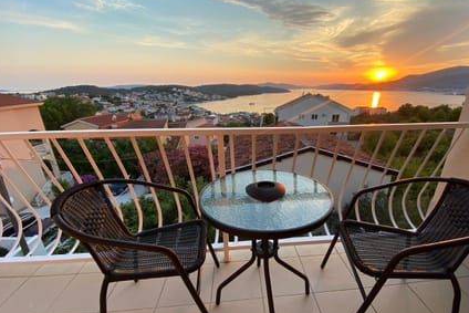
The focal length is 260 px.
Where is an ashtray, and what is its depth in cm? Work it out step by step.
Pixel: (266, 190)
Edges: (246, 189), (284, 191)
Size in the image = sqrt((284 - 246)^2 + (191 - 189)^2) = 38 px
True size: about 15.3 cm
Distance from the camera = focal length * true size / size in the image = 260 * 15.3 / 38 = 104.7 cm
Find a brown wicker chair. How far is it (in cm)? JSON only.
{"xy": [416, 232], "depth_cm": 108.9}
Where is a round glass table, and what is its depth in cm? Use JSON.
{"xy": [266, 217], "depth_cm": 90.8}
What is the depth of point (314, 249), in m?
1.364
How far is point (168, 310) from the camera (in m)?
1.071
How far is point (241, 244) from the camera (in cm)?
134.4
